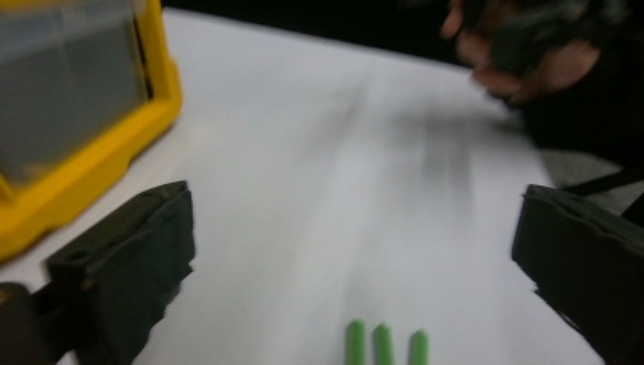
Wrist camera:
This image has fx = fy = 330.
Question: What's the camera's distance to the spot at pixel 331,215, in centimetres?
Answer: approximately 22.1 centimetres

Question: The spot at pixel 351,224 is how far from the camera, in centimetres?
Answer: approximately 21.7 centimetres

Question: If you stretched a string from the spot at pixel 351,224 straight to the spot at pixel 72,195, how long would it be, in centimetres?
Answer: approximately 16.5 centimetres

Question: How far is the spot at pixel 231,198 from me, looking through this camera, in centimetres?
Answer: approximately 22.1 centimetres

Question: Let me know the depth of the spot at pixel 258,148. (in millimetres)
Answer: approximately 266 millimetres

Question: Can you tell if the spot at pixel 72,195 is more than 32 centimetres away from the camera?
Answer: no

